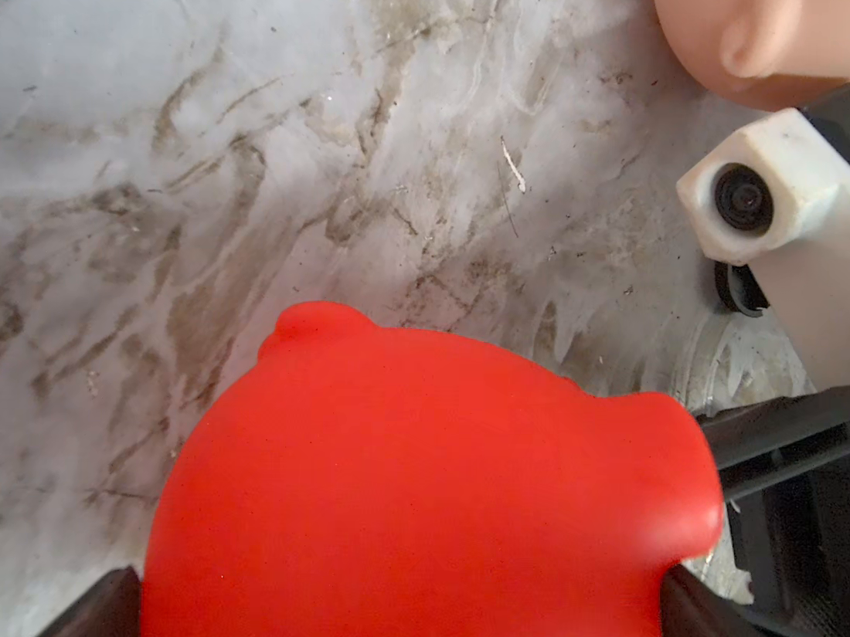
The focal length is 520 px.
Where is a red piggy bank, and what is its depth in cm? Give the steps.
Location: (422, 528)
Endpoints: (154, 523), (720, 523)
Span in pixels = 720 − 154 = 566 px
Real span ≈ 9.4 cm
Depth = focal length × real span ÷ span in pixels = 520 × 9.4 ÷ 566 = 8.6 cm
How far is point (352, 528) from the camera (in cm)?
8.0
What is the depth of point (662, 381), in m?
0.21
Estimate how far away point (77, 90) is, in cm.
13.4
